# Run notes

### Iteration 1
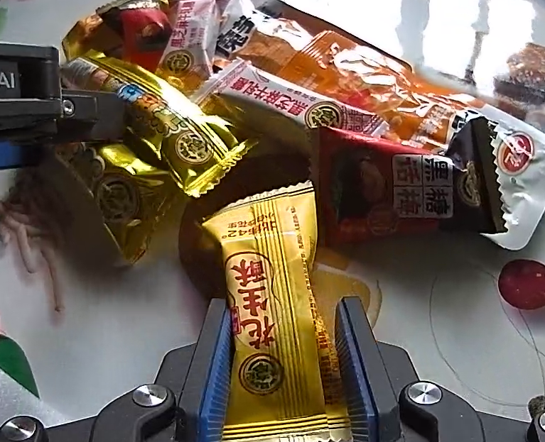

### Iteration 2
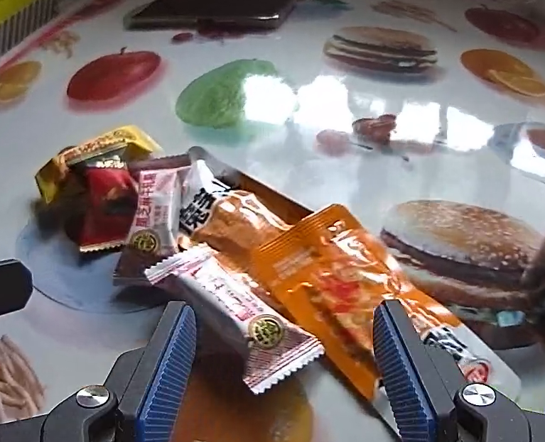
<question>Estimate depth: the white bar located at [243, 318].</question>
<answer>16.1 centimetres</answer>
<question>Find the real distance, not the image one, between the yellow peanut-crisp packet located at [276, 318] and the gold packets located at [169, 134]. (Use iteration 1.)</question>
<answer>7.7 centimetres</answer>
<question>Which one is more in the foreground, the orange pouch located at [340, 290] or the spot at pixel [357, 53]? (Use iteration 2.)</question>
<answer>the orange pouch located at [340, 290]</answer>
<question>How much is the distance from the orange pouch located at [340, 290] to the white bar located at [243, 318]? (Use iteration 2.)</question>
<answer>4.3 centimetres</answer>
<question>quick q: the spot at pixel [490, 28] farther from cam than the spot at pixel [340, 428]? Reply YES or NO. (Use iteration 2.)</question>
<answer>YES</answer>
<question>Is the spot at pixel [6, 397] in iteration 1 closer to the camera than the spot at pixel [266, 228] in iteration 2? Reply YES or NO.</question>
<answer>YES</answer>
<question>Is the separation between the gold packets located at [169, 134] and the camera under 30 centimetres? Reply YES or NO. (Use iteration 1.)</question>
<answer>YES</answer>
